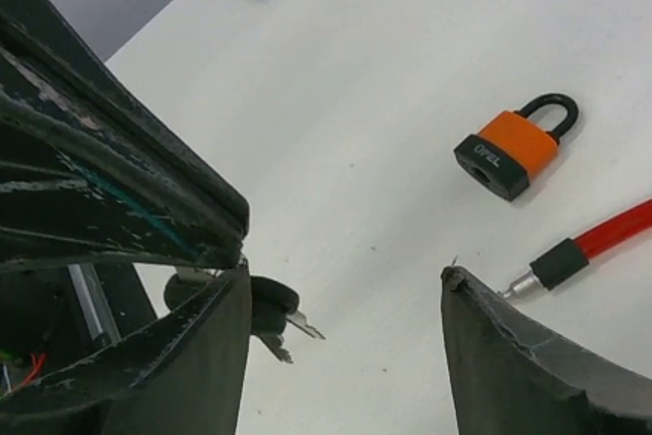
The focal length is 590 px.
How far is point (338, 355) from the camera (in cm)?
34.3
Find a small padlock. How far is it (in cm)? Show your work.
Location: (512, 148)
Endpoints: (478, 180), (562, 96)
Size in the image = sqrt((562 - 478)^2 + (180 - 96)^2) = 119 px
Physical size ≈ 7.3 cm
Distance from the camera = focal length * physical size / size in the image = 590 * 7.3 / 119 = 36.2 cm
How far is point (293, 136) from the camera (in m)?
0.446
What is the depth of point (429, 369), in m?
0.316
